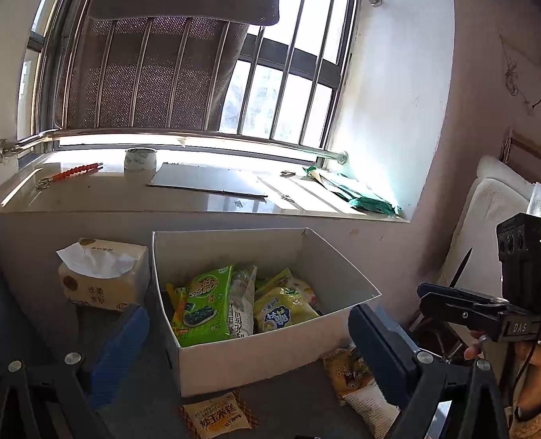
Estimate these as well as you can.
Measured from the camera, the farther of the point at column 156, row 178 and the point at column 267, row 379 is the point at column 156, row 178.
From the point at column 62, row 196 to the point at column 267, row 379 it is 49.7 cm.
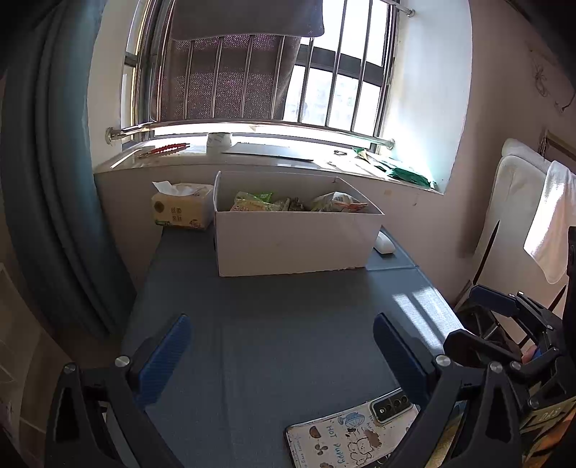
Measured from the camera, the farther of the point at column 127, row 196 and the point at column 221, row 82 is the point at column 221, row 82.
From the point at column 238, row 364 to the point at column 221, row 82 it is 98.4 cm.
